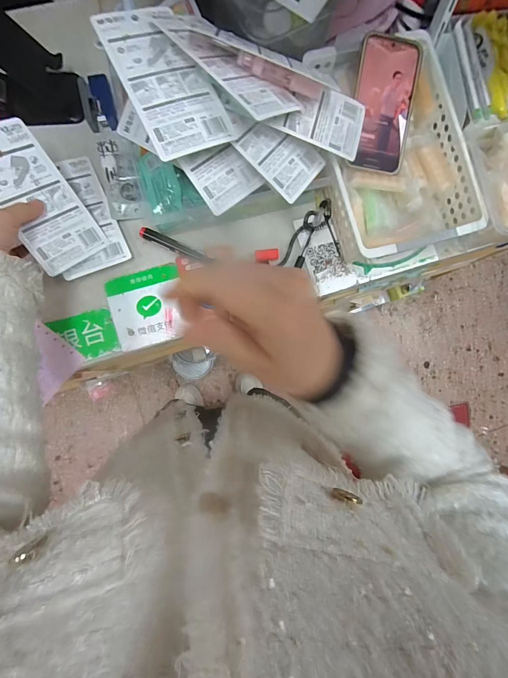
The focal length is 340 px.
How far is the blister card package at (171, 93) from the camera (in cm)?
33.7
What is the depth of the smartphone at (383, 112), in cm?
42.2
